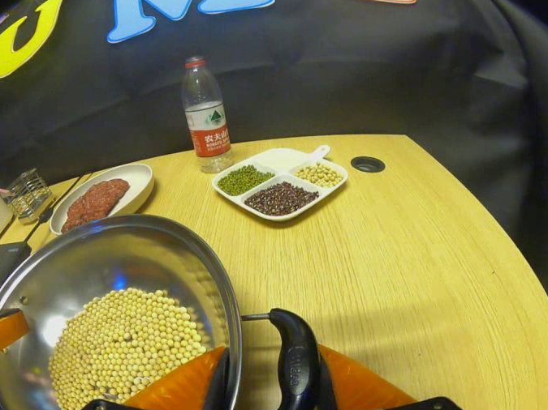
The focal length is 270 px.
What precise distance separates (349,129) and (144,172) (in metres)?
0.393

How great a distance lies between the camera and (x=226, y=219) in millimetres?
306

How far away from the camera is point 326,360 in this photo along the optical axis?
106 mm

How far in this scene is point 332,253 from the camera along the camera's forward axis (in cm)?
24.0

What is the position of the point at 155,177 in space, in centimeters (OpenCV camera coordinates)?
(-21.4, -6.4, 44.0)

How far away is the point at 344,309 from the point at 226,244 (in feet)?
0.471

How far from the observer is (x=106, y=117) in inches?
17.90

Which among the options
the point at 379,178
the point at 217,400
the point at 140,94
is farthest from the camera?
the point at 140,94

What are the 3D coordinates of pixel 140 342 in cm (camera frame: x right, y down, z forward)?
(-11.1, 12.4, 16.5)

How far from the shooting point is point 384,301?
0.188m

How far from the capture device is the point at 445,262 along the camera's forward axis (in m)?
0.212

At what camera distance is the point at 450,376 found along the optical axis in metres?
0.118

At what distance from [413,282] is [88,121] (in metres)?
0.669

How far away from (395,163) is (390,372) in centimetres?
33.6

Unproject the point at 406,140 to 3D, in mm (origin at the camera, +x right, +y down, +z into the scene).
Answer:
(256, -152, 452)

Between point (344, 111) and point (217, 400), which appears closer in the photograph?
point (217, 400)

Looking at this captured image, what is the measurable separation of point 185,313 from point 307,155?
297 mm

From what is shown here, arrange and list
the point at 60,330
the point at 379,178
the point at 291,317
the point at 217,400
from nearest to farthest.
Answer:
the point at 217,400, the point at 291,317, the point at 60,330, the point at 379,178

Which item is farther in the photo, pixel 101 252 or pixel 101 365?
pixel 101 252

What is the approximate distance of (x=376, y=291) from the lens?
0.197 meters

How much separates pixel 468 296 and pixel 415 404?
0.175 meters

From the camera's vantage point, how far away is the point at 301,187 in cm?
32.1

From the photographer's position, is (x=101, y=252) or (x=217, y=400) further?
(x=101, y=252)
